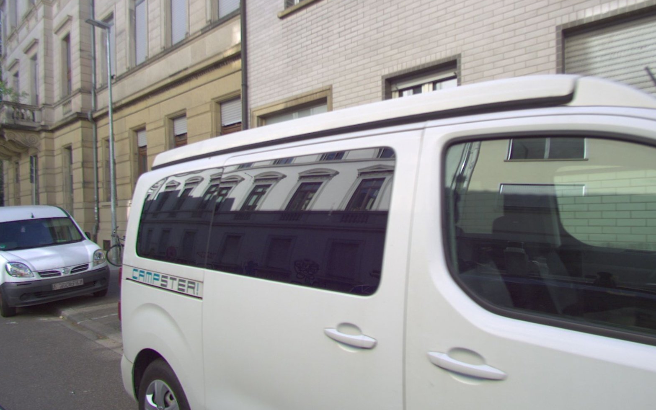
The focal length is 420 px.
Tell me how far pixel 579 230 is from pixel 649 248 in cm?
16

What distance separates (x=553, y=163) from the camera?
122 cm

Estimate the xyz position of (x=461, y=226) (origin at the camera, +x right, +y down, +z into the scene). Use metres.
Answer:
(0.43, 0.07, 1.33)

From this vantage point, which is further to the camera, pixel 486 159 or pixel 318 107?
pixel 318 107

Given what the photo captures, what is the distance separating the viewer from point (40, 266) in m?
6.80

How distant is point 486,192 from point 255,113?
112cm

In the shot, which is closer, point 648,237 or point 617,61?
point 648,237

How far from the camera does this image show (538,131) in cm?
127

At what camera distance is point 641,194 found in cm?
106

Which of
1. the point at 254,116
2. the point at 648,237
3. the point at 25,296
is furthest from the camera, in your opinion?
the point at 25,296

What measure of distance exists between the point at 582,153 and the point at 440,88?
46 centimetres

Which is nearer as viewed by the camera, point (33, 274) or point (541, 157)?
point (541, 157)

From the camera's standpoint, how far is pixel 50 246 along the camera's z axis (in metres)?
7.50

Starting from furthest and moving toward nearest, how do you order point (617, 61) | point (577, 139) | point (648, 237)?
point (577, 139) > point (617, 61) > point (648, 237)

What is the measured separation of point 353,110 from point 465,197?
0.70 metres

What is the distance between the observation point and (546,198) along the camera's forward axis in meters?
1.20

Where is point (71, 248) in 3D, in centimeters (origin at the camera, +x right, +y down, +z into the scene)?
(-454, 75, 750)

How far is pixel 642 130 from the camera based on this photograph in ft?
3.55

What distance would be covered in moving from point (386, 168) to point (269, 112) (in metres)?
0.74

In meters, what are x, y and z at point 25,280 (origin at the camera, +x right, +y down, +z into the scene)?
(-4.73, 1.16, 6.64)

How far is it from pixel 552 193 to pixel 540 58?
41cm

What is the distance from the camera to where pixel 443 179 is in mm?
1391

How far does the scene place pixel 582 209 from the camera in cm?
112
